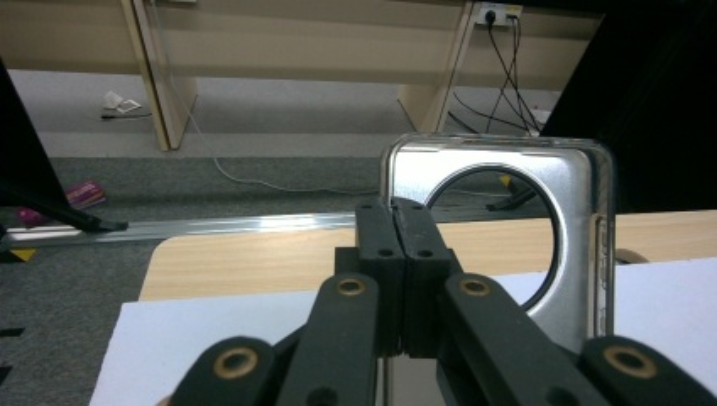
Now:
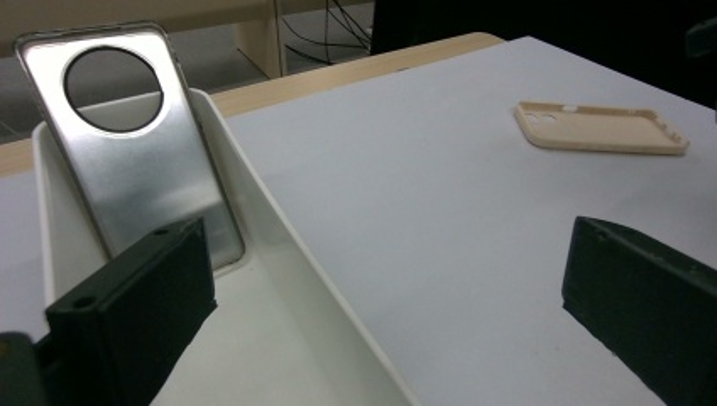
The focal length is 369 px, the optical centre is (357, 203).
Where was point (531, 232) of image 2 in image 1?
out of view
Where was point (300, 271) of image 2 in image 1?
out of view
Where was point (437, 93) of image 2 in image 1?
[679, 322]
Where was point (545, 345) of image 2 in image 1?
out of view
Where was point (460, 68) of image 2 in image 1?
[710, 282]
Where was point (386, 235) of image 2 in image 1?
out of view
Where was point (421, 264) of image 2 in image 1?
out of view
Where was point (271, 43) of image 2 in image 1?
[434, 107]
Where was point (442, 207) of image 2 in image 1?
out of view
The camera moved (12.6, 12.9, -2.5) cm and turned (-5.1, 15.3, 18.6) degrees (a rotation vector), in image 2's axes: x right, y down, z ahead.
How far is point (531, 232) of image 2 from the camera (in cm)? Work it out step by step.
Match in image 1: out of view, so can't triangulate
Depth ≈ 29.8 cm
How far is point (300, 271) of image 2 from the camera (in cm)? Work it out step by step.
Match in image 1: out of view, so can't triangulate
Depth ≈ 17.2 cm
